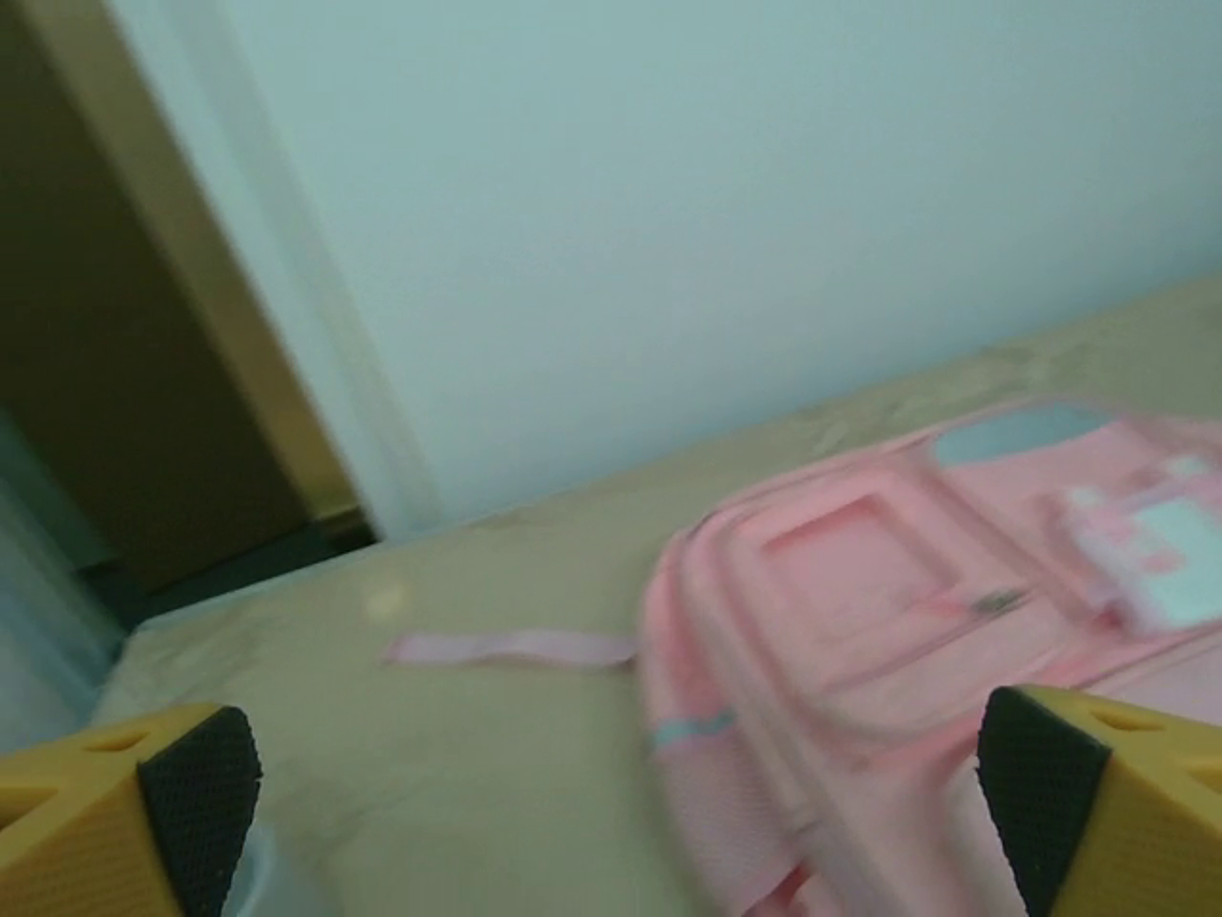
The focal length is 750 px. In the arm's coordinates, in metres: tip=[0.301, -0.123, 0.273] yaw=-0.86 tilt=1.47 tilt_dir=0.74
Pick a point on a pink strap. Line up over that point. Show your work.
Pink strap: at (545, 648)
Where the gripper would land: below the image
Offset right in the image: about -0.108 m
Offset up in the image: about 0.272 m
Image right, in the arm's axes = (cos(yaw), sin(yaw)) = (cos(-0.86), sin(-0.86)) = (0.652, -0.758)
Image up, in the arm's axes = (-sin(yaw), cos(yaw)) = (0.758, 0.652)
Move = offset right * image right + offset up * image up = -0.108 * (0.652, -0.758) + 0.272 * (0.758, 0.652) = (0.136, 0.259) m
Goal = tip + move = (0.301, -0.123) + (0.136, 0.259) = (0.437, 0.136) m
Distance to move = sqrt(0.136^2 + 0.259^2) = 0.293 m
Lined up to begin with (within 0.02 m)? 0.293 >= 0.02, so no
